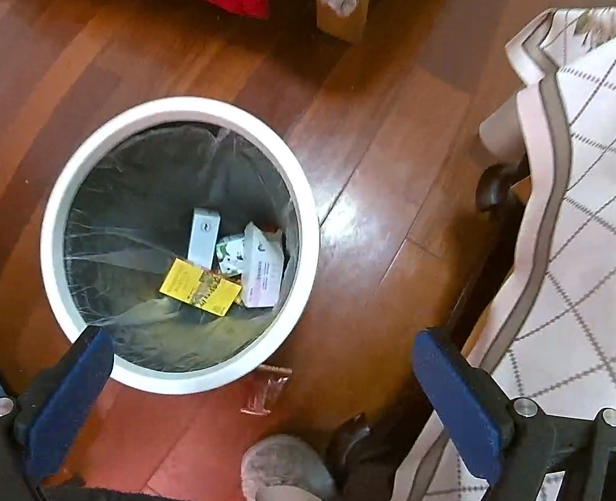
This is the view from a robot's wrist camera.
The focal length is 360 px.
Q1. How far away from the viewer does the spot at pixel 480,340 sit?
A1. Around 27.9 centimetres.

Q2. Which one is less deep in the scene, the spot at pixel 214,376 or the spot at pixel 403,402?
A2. The spot at pixel 214,376.

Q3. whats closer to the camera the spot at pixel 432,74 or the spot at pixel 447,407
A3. The spot at pixel 447,407.

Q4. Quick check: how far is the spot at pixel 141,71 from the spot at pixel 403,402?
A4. Around 76.4 centimetres.

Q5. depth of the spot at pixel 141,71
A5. Around 59.8 centimetres.

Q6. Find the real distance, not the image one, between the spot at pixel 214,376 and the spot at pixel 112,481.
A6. Around 48.6 centimetres.

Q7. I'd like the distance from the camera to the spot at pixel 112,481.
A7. Around 48.8 centimetres.

